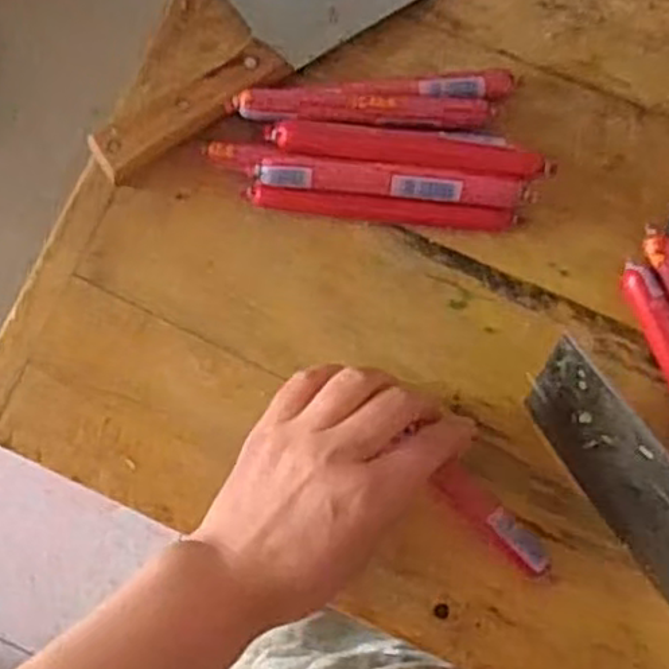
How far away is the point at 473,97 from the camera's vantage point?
19.05 inches

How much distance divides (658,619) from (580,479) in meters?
0.076

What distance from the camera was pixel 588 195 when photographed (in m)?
0.489

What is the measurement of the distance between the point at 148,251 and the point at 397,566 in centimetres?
20.8

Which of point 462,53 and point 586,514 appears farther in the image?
point 462,53

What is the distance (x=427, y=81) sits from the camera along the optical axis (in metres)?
0.482

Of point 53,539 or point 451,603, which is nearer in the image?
point 451,603

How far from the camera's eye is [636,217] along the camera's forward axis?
487mm

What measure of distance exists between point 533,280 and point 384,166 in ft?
0.332

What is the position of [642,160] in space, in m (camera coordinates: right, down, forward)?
(0.167, -0.095, 0.496)

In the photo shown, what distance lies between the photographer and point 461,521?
44.8cm

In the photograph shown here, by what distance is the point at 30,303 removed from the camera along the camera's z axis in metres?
0.464

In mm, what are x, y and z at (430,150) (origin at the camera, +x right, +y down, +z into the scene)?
(49, -95, 462)

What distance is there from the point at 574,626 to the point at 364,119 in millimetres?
275

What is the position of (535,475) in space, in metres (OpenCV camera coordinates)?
(0.100, 0.071, 0.453)

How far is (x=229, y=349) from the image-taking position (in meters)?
0.463

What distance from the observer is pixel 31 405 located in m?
0.451

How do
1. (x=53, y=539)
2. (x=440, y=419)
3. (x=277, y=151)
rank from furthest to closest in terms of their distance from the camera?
1. (x=53, y=539)
2. (x=277, y=151)
3. (x=440, y=419)

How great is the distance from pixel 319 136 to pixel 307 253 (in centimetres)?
6.3

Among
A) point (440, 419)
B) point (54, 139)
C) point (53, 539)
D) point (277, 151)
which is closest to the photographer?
point (440, 419)

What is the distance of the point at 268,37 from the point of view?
1.624 ft

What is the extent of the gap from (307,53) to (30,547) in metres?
1.055

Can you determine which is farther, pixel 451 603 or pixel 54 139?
pixel 54 139
